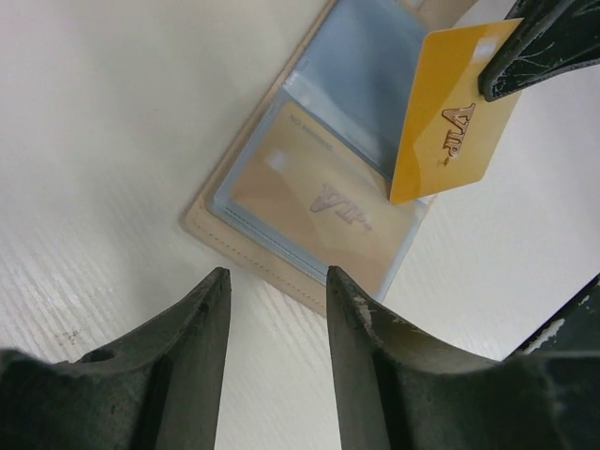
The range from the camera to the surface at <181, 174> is 0.172 metres.
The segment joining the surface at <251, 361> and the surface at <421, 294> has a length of 0.097 metres.
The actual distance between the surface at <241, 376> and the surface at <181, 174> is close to 0.093 metres.
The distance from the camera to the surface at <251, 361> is 0.183 metres.
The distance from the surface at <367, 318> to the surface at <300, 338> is 0.103 metres.
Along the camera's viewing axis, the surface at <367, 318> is 0.095 metres out.
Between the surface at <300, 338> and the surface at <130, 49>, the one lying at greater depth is the surface at <300, 338>.
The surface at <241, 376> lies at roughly 0.181 metres from the camera.
